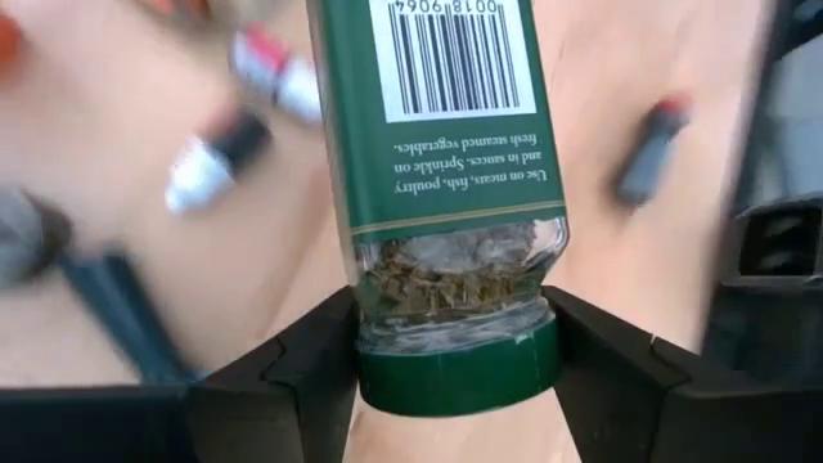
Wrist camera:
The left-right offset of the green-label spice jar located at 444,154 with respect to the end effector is 0.2 in left.
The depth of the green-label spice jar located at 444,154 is 3.1 in.
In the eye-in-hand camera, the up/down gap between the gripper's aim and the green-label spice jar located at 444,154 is 1.7 in up.
